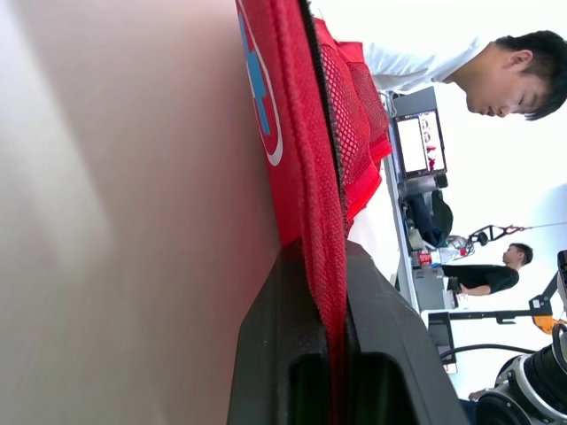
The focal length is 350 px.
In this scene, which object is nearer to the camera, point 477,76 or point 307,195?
point 307,195

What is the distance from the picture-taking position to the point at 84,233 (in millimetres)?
81

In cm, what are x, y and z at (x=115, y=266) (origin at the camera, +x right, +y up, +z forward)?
(-4.2, -1.2, 8.4)

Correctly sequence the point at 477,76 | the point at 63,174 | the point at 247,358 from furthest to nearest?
the point at 477,76 → the point at 63,174 → the point at 247,358

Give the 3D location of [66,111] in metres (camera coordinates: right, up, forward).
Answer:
(-0.053, 0.026, 0.083)

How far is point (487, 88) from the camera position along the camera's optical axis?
3.165 ft

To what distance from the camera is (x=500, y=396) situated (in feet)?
0.99

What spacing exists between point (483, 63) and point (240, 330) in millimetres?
1144

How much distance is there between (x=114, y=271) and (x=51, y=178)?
0.03m

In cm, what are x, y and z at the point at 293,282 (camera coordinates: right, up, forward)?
(0.2, -1.3, 6.7)

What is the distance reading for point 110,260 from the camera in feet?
0.28

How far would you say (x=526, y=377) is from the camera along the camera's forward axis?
296 mm

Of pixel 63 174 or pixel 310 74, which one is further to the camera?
pixel 63 174

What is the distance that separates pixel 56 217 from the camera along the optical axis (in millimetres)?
77

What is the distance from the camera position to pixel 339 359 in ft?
0.20

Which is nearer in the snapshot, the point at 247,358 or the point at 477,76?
the point at 247,358

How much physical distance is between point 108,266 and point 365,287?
61 mm

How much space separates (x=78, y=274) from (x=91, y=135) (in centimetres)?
3.5

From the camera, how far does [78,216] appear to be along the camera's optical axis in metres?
0.08

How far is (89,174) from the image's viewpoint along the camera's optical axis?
0.277ft

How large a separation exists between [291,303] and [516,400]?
341 mm

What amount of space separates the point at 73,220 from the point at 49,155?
1.6cm

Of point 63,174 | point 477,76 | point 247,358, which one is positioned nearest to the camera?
point 247,358
